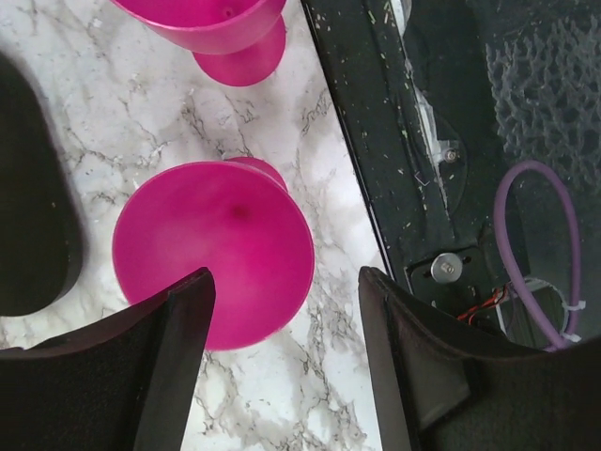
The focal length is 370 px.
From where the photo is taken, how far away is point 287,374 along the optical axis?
0.35 metres

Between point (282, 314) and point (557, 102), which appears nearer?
point (282, 314)

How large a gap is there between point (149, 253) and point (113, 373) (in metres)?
0.11

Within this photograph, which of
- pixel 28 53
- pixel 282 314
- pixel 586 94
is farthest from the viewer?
pixel 586 94

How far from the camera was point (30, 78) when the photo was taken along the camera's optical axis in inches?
11.00

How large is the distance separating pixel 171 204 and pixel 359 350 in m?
0.24

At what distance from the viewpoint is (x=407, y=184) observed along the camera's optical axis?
1.047ft

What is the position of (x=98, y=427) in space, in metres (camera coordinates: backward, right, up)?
(-0.067, -0.038, -0.036)

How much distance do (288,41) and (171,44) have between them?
91 mm

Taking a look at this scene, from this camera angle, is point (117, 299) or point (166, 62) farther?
point (117, 299)

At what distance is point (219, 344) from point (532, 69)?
12.79 inches

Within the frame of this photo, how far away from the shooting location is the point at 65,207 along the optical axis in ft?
0.95

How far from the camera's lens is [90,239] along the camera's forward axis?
310 mm

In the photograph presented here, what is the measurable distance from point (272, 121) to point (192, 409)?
0.28 metres

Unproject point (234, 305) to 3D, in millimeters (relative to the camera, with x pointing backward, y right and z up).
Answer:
(-186, -35, -38)

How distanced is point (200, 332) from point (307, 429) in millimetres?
293

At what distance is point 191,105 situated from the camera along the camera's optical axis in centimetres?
29.2

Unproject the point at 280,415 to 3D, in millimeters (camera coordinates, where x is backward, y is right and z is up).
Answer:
(-363, -23, -183)

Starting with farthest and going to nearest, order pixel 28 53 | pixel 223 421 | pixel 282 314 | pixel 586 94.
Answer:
1. pixel 223 421
2. pixel 586 94
3. pixel 28 53
4. pixel 282 314

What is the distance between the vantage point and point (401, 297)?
109 millimetres

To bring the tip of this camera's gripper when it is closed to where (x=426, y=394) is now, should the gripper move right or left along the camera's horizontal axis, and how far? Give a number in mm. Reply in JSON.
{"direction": "right", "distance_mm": 32}

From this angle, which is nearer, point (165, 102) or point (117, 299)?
point (165, 102)

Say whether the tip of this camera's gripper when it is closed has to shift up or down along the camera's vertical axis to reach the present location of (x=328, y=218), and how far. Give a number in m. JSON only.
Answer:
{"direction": "up", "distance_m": 0.029}

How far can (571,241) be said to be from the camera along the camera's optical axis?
0.34 meters

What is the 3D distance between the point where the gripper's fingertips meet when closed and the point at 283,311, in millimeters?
24

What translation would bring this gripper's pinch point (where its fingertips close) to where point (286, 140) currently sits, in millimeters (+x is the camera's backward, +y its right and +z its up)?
(-154, -7, 93)

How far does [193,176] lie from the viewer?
0.542ft
